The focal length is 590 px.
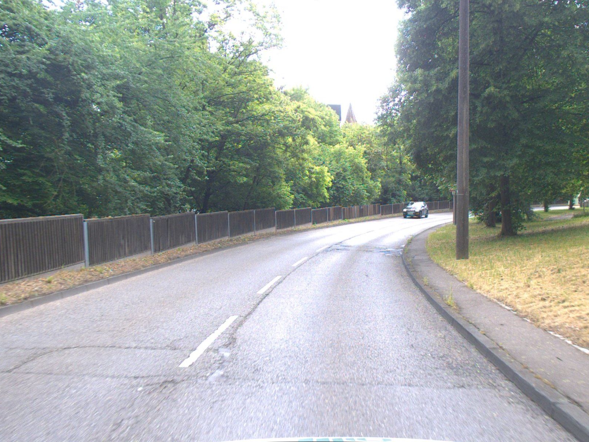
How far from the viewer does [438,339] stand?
25.3 feet

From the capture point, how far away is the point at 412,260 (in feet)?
61.4

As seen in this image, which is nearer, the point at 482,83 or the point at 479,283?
the point at 479,283

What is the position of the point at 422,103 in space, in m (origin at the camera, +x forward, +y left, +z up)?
(21.71, -4.70, 4.11)

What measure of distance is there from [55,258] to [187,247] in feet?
26.9

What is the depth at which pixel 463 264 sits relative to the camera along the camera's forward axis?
15775 millimetres

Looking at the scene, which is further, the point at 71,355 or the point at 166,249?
the point at 166,249

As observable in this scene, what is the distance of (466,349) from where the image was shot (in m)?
7.05

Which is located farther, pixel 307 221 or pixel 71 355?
pixel 307 221

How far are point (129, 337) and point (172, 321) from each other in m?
1.14

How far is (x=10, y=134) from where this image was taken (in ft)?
53.6

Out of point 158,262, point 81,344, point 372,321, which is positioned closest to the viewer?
point 81,344

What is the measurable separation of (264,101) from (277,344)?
2460 cm

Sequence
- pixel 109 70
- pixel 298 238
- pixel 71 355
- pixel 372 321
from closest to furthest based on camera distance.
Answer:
pixel 71 355 → pixel 372 321 → pixel 109 70 → pixel 298 238

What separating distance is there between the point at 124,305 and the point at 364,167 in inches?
1872

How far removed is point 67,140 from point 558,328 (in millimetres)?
16068

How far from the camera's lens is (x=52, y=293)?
10378 millimetres

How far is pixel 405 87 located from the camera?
22014 millimetres

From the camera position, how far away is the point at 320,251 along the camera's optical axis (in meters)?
22.9

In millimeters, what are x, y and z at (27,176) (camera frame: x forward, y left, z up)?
(16395, 7241, 1144)

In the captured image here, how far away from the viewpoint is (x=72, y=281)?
37.9 feet

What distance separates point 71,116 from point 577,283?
607 inches

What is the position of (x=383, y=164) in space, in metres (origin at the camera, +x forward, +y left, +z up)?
(60.39, -9.07, 5.52)
